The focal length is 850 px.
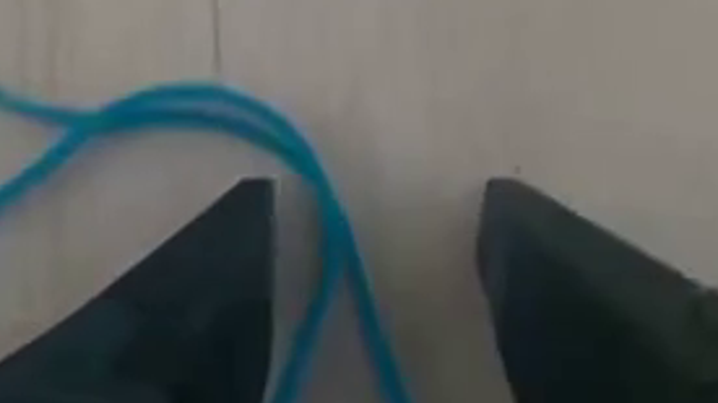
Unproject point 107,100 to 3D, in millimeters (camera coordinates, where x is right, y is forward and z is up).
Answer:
(-29, 96, 12)

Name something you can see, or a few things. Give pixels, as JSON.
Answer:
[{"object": "blue band", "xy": [14, 154]}]

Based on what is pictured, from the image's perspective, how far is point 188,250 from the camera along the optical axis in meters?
0.072

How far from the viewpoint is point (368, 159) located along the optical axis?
9.6 centimetres

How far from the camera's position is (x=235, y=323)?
0.073 metres

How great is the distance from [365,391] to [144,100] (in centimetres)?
4.1

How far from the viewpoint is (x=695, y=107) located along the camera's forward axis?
9.8cm

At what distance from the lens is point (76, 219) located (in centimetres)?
9.5

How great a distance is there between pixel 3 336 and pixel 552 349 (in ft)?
0.195

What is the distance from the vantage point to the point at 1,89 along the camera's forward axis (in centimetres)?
9.5

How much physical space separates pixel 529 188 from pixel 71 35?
0.180 ft

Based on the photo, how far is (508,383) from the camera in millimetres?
96

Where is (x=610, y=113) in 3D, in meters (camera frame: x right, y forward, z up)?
(0.028, 0.098, 0.010)

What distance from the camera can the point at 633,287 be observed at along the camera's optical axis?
6.9 centimetres

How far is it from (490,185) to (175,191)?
0.115 feet
